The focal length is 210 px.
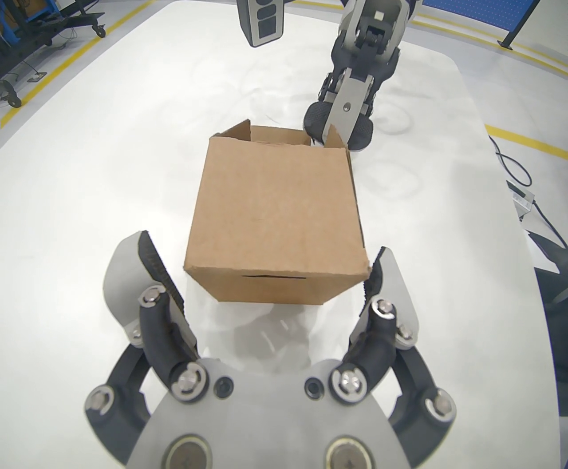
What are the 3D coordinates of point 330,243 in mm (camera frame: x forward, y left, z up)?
(94, -26, -2)

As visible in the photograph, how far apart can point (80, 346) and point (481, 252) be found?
0.35 metres

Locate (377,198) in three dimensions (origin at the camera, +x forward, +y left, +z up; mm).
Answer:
(214, -108, 41)

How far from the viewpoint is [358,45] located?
0.463 feet

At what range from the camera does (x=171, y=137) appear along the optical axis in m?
0.23

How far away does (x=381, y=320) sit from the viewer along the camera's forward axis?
0.08 m

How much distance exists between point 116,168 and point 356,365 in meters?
0.26

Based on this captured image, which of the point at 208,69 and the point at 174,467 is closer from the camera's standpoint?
the point at 174,467

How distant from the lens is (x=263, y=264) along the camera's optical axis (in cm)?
8.8

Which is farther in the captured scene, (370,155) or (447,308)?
(370,155)

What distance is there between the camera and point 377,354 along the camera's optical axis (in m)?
0.07

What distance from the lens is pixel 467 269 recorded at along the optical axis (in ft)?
0.61

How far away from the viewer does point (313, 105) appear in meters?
0.19

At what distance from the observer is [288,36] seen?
0.36 m

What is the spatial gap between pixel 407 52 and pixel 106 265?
0.59m

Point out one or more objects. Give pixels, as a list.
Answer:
- cable (548, 221)

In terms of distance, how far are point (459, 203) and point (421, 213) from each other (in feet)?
0.18

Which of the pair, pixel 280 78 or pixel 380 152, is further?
pixel 280 78
